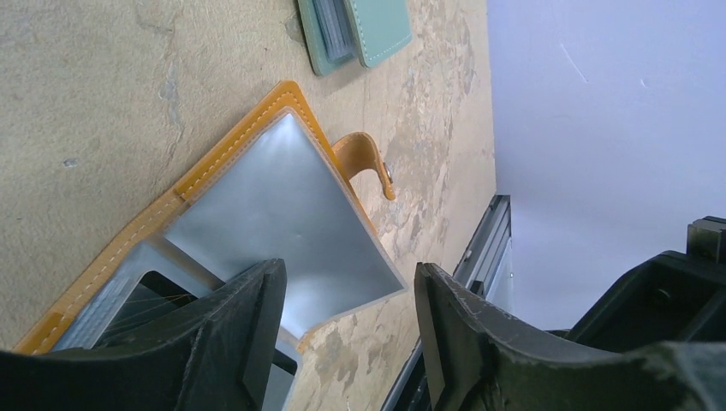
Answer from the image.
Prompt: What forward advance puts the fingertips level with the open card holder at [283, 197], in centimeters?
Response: 1.6 cm.

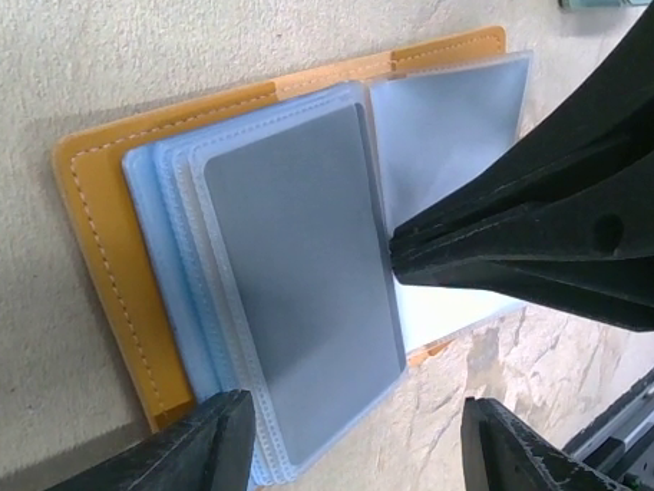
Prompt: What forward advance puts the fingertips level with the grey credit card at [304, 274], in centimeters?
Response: 3.2 cm.

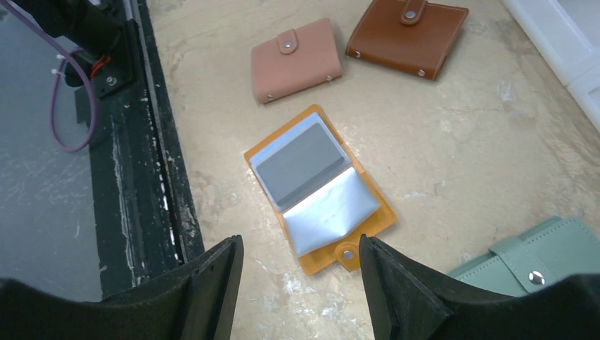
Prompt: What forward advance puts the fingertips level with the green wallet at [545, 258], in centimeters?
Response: 3.9 cm.

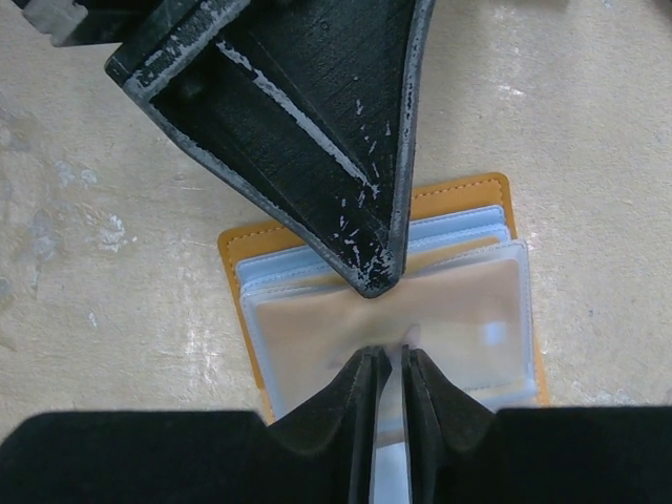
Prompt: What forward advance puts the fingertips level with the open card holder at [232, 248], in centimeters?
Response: 3.7 cm.

